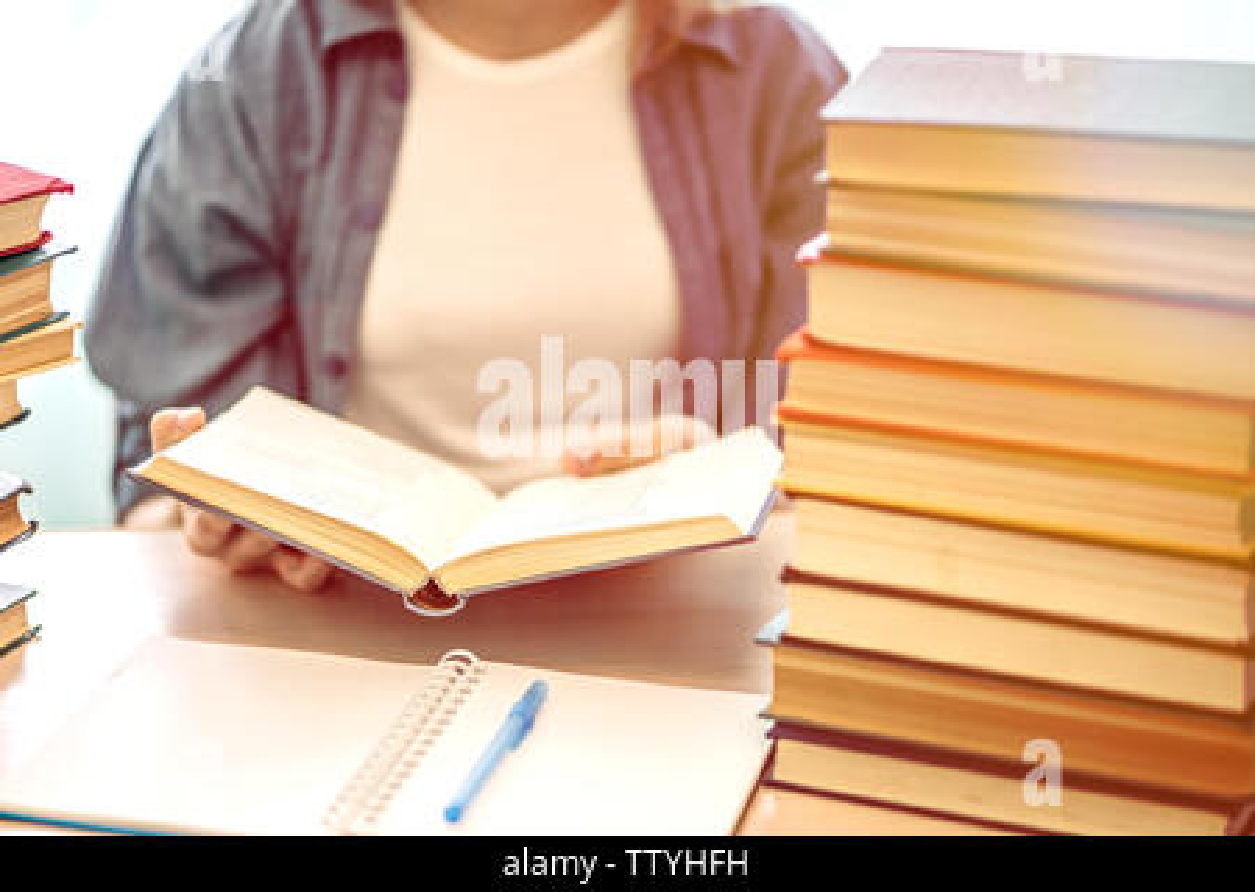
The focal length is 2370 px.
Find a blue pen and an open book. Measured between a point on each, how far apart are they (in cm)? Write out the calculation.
Blue pen: at (500, 748), depth ≈ 94.3 cm
Open book: at (450, 505), depth ≈ 110.6 cm
Offset across the image ≈ 9.8 cm
Depth offset = 110.6 - 94.3 = 16.3 cm
Total distance = √(offset across the image² + depth offset²) = √(9.8² + 16.3²) = 19.0 cm
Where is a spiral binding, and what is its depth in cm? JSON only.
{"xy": [405, 745], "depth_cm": 94.8}
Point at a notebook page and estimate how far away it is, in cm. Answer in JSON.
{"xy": [592, 759], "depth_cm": 94.6}
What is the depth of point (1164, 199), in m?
0.82
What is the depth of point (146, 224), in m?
1.50
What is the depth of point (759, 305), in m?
1.57
